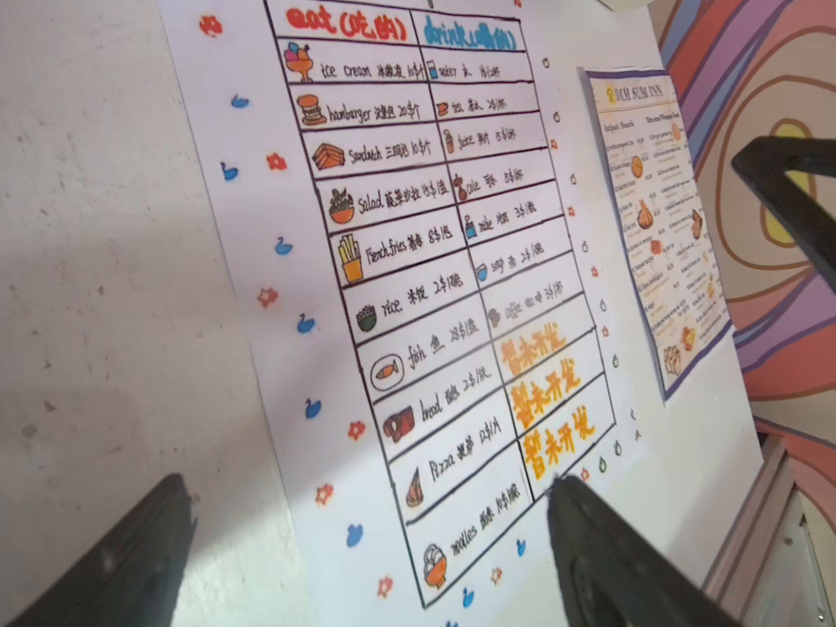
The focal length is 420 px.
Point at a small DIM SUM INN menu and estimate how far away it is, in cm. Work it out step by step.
Location: (665, 234)
Edges: (626, 71), (696, 363)
Span in the image = sqrt((696 - 626)^2 + (363 - 71)^2) = 300 px
True span ≈ 20.3 cm
Depth = focal length * true span / span in the image = 420 * 20.3 / 300 = 28.4 cm
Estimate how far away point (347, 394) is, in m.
0.149
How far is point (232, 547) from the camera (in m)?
0.122
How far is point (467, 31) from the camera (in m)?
0.210
